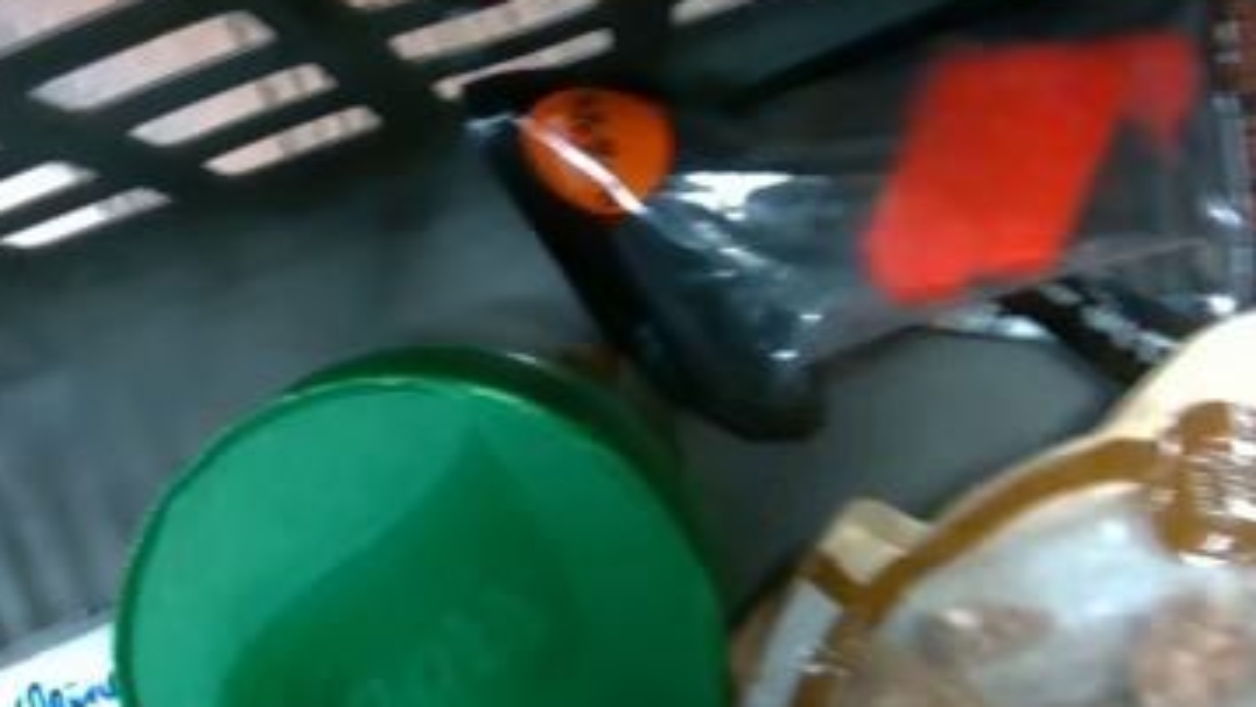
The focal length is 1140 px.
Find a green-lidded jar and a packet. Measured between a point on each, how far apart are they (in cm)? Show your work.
Green-lidded jar: at (421, 677), depth ≈ 11.7 cm
Packet: at (991, 155), depth ≈ 15.9 cm
Gap in the image plane ≈ 9.9 cm
Depth gap = 15.9 - 11.7 = 4.2 cm
Total distance = √(gap in the image plane² + depth gap²) = √(9.9² + 4.2²) = 10.8 cm
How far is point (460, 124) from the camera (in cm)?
18.2
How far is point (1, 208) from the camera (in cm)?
15.5
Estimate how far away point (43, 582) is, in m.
0.213
